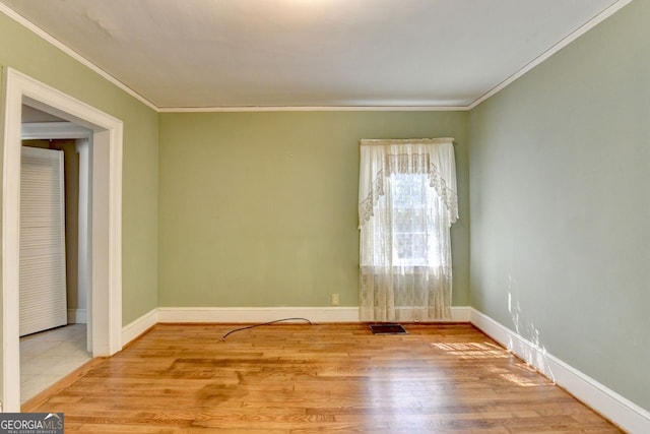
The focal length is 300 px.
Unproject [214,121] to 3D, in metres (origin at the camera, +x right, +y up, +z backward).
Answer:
(-1.30, 1.13, -3.49)

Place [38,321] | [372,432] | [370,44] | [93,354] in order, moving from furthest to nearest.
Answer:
[38,321] > [93,354] > [370,44] > [372,432]

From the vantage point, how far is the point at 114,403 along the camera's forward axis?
203cm

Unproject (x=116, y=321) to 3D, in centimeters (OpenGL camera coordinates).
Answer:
(-195, -98, -276)

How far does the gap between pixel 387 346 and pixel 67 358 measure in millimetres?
2927

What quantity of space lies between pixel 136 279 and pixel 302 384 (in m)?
2.09

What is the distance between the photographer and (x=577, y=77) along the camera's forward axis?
2055 millimetres

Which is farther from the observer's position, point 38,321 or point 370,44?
point 38,321

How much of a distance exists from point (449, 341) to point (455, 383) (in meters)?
0.82

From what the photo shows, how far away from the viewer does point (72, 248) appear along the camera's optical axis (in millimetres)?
3619

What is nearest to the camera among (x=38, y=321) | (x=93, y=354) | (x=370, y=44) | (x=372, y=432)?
(x=372, y=432)

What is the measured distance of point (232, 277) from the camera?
349 cm

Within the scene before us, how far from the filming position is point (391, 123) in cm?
349

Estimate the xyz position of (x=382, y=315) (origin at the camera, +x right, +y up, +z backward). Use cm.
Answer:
(67, -115, -343)

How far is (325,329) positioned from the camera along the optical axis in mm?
3307

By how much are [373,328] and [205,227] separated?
227 centimetres

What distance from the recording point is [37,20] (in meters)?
1.91

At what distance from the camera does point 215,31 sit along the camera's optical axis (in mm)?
2010

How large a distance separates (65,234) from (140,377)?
2.35 metres

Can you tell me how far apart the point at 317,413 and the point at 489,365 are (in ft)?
5.17

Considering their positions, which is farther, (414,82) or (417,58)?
(414,82)

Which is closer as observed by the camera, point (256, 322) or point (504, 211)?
point (504, 211)

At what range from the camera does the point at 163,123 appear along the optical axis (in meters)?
3.49
